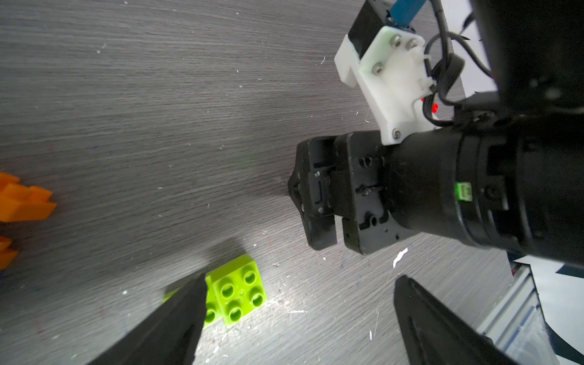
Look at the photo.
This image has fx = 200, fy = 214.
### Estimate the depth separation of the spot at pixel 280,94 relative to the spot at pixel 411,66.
9.2 cm

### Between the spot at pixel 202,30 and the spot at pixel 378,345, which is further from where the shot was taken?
The spot at pixel 378,345

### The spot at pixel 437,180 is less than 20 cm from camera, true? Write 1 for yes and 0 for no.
1

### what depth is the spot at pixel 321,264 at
20.7 cm

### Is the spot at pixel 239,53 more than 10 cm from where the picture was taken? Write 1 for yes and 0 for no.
1

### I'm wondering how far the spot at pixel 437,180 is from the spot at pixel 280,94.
16.8 cm

